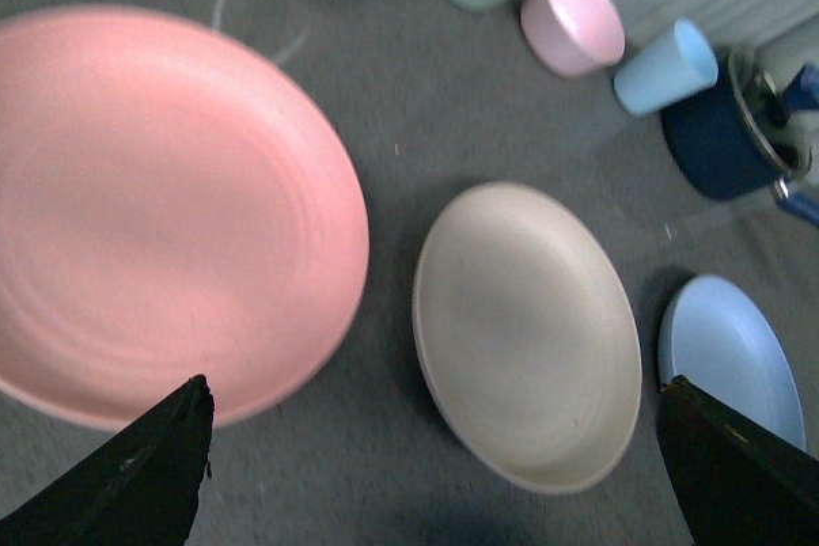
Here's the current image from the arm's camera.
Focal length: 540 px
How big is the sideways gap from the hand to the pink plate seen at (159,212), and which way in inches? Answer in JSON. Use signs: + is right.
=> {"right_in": -5.1}
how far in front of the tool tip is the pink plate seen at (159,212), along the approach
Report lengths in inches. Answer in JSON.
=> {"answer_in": 7.7}
